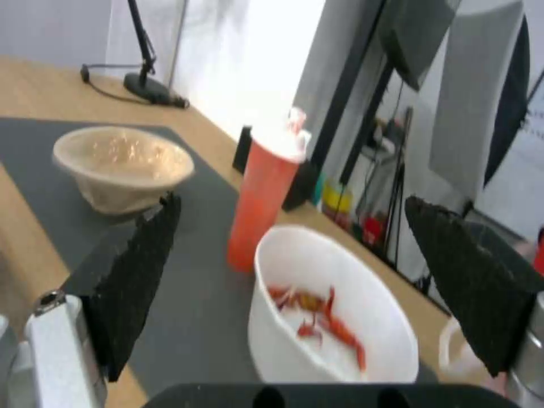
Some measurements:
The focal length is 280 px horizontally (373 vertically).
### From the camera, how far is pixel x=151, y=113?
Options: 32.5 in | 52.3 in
32.5 in

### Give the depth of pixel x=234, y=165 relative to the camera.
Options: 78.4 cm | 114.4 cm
78.4 cm

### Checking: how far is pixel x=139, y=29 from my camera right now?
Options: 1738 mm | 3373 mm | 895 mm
895 mm

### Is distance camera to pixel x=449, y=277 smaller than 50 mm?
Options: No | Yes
No

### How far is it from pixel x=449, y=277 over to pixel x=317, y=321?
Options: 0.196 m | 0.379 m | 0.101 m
0.379 m

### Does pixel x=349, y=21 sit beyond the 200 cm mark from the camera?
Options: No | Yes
No

